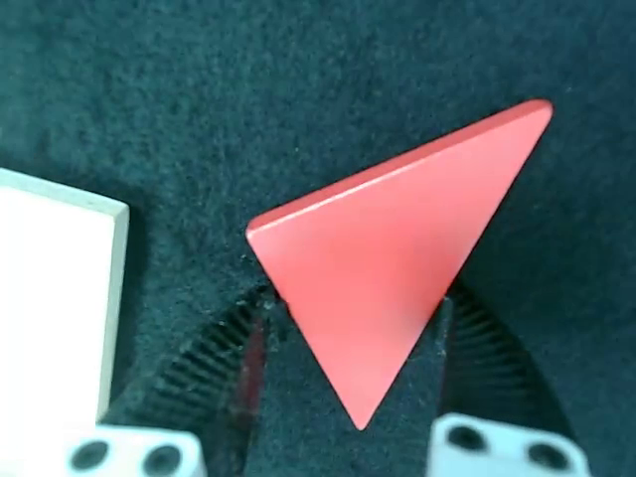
The red triangle at x=388, y=253 is how far from the camera? Give it in centimeters.
I'd estimate 10.3 cm.
How far back from the lens is the spot at x=337, y=222? Give it in centimeters.
Maybe 9.9 cm.
How far away from the viewer does the spot at x=329, y=389 sit? Give it in centimeters.
13.0 cm or so.
Find the depth of the spot at x=607, y=219. Give it in centimeters.
Around 10.5 cm.
